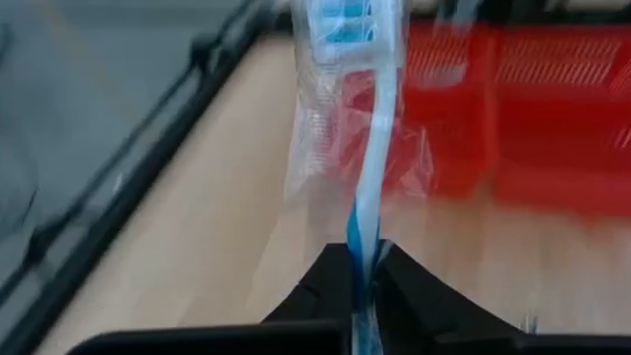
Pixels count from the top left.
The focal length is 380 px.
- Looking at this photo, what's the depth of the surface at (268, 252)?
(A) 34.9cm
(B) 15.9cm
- (A) 34.9cm
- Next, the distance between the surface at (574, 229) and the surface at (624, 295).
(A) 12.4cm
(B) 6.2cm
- (B) 6.2cm
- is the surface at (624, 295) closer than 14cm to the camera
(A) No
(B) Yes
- (A) No
